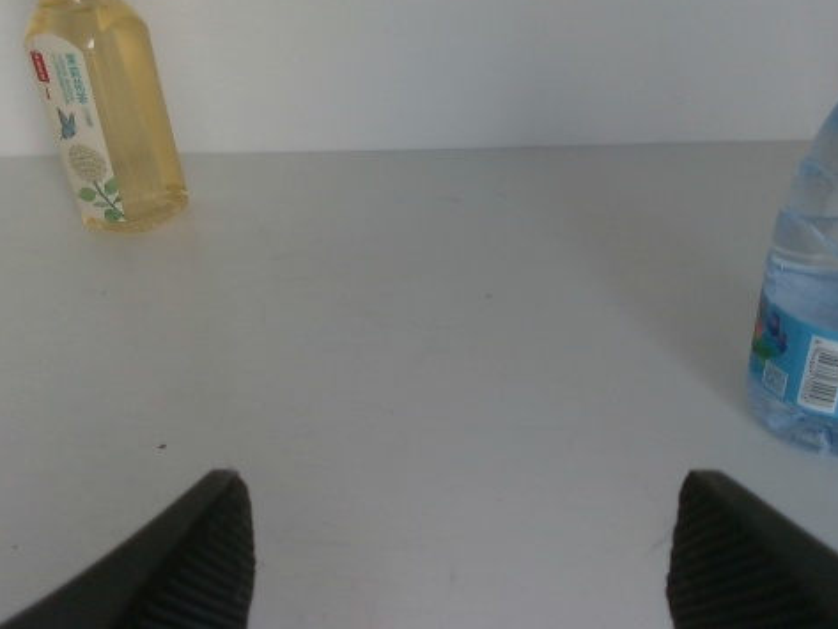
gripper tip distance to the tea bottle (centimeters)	44.8
